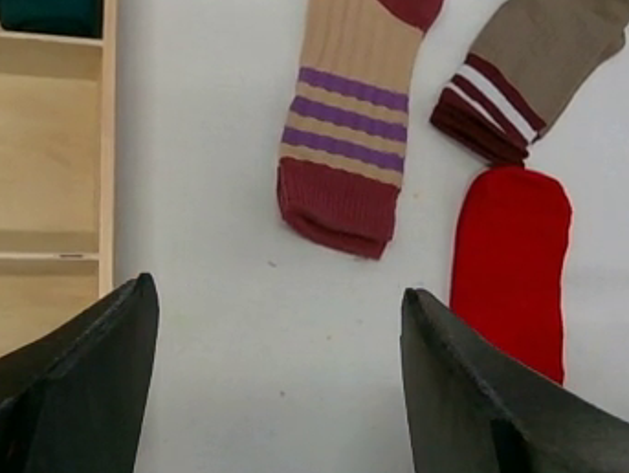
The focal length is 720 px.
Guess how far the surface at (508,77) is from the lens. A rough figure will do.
495 millimeters.
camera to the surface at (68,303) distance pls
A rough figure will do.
383 millimeters.
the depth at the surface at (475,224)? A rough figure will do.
463 millimeters.
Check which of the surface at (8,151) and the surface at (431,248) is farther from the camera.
The surface at (431,248).
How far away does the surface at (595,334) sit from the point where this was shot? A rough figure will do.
494 millimeters.
